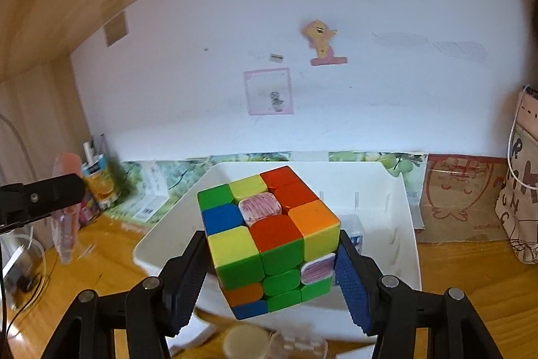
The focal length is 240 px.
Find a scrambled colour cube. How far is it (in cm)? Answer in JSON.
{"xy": [268, 228], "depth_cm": 9.7}
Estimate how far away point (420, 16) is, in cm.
21.7
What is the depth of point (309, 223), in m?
0.097
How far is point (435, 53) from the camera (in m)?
0.235
